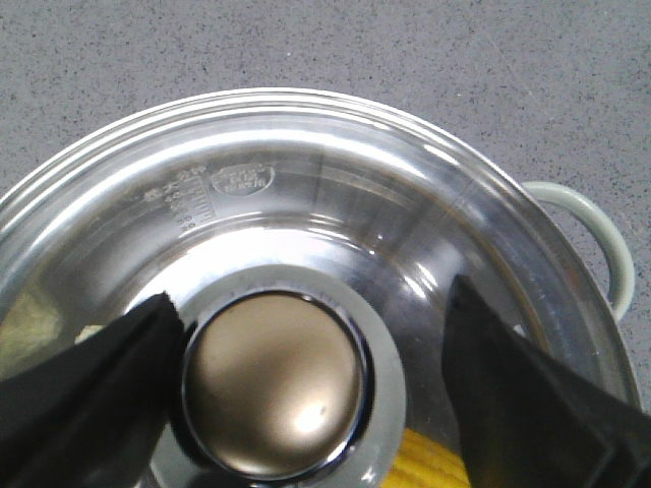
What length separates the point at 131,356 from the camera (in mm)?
89

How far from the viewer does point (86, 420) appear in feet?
0.25

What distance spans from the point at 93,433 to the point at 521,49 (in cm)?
42.6

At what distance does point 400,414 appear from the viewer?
141 mm

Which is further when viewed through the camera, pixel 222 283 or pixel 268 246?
pixel 268 246

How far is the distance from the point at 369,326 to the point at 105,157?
12.3 centimetres

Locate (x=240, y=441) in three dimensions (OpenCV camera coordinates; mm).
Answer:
(-18, 45, 102)

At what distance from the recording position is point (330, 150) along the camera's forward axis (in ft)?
0.69

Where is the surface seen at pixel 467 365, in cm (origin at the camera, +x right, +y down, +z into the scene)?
(3.0, 3.0, 10.6)

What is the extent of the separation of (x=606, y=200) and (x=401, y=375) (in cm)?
28.5

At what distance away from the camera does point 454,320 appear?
0.11 metres

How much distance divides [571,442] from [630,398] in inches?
4.97

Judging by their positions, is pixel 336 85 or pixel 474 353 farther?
pixel 336 85

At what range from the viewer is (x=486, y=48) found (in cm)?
41.2

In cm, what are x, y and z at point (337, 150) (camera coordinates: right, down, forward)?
(0.5, -3.0, 21.0)

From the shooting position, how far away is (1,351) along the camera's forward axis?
7.05 inches

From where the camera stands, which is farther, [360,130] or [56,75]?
[56,75]

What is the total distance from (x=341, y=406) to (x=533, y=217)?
0.414ft

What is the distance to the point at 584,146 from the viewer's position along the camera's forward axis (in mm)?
377

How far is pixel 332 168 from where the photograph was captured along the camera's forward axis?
21.6 centimetres

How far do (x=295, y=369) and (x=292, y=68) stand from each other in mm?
322

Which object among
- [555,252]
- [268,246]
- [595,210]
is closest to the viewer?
[555,252]

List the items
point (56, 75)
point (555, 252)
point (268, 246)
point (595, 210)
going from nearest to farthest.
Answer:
1. point (555, 252)
2. point (595, 210)
3. point (268, 246)
4. point (56, 75)
